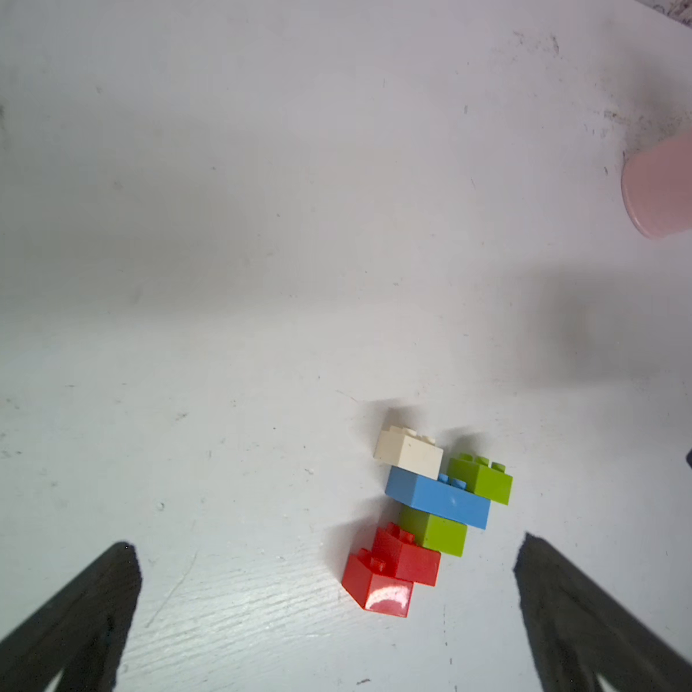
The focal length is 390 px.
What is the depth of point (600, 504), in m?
0.344
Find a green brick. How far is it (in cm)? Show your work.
Location: (439, 534)
Endpoints: (399, 521), (464, 542)
Size in pixels = sqrt((464 - 399)^2 + (542 - 521)^2) = 68 px
Real size ≈ 4.2 cm
Distance from the camera = focal length * real size / size in pixels = 390 * 4.2 / 68 = 24.1 cm
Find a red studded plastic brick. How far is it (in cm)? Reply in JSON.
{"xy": [381, 592], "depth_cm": 23.2}
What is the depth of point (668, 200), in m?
0.380
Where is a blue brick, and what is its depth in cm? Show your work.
Location: (424, 493)
Endpoints: (387, 482), (489, 512)
Size in pixels = sqrt((489 - 387)^2 + (512 - 482)^2) = 106 px
Real size ≈ 6.9 cm
Distance from the camera = focal length * real size / size in pixels = 390 * 6.9 / 106 = 25.4 cm
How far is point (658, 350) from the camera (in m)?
0.400
